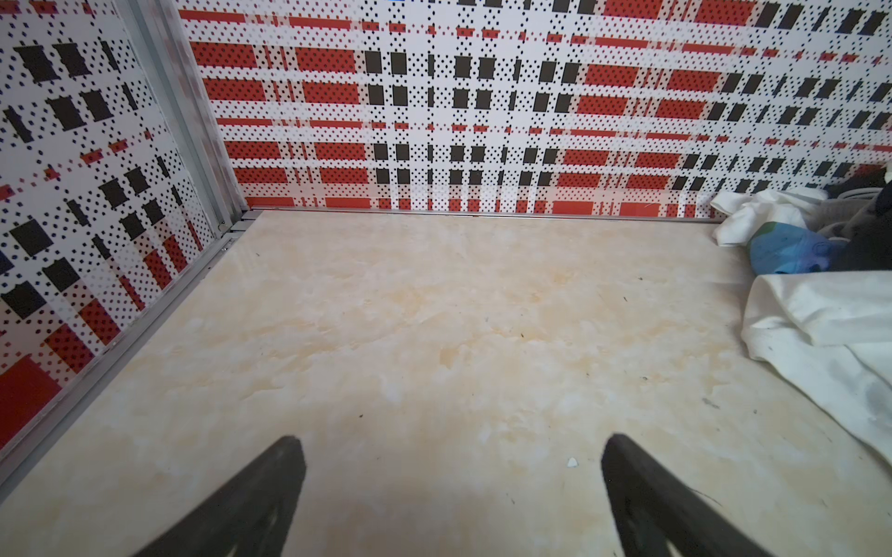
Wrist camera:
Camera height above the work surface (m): 0.209
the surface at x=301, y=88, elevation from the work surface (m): 0.137
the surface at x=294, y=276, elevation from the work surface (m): 0.000
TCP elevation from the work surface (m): 0.111
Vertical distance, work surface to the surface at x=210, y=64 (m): 0.158
